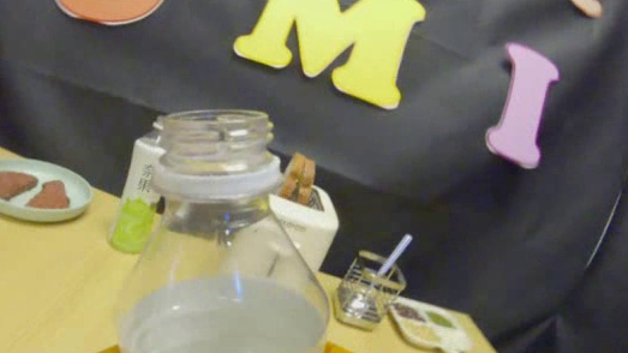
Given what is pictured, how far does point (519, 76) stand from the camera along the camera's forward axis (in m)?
0.750

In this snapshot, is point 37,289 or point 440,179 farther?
point 440,179

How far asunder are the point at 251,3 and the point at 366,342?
0.708m

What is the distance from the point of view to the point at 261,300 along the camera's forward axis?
0.307 feet

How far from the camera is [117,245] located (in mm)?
470

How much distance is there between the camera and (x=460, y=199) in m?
0.773

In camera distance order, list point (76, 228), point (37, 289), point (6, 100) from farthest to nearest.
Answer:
point (6, 100), point (76, 228), point (37, 289)

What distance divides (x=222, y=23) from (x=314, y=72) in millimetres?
206

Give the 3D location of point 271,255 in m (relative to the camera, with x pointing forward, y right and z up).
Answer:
(0.100, -0.011, -0.024)

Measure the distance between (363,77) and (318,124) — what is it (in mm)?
138

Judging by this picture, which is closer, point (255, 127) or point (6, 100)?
point (255, 127)

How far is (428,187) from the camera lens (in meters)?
0.758

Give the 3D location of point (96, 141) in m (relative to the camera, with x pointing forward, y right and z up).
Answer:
(0.661, -0.415, 0.084)

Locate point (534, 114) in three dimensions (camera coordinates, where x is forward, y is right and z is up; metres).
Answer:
(0.761, 0.512, 0.161)

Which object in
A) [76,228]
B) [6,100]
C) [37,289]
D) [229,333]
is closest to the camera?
[229,333]

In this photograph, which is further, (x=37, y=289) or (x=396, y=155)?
(x=396, y=155)

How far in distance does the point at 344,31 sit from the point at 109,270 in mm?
629

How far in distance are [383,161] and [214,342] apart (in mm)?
679

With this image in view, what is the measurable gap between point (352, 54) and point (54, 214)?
607 millimetres

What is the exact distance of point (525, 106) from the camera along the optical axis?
0.757m

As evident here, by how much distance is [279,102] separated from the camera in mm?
708

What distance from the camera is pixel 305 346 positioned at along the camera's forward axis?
9.7cm

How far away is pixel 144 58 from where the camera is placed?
0.658 metres
